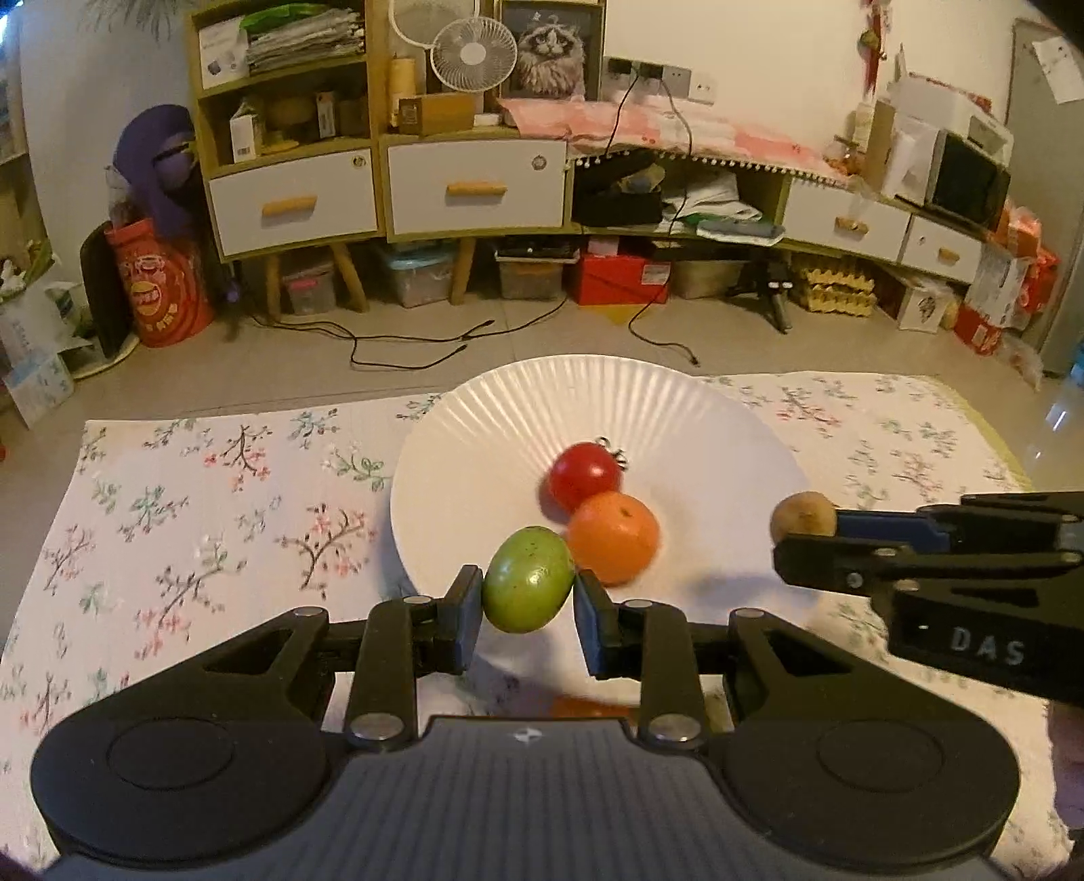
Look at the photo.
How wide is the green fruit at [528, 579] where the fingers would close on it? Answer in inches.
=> 1.0 in
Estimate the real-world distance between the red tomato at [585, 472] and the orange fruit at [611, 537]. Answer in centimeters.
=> 4.0 cm
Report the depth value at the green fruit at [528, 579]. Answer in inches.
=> 5.5 in
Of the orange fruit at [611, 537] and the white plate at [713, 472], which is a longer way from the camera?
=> the white plate
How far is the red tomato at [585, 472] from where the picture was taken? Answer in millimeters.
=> 243 mm
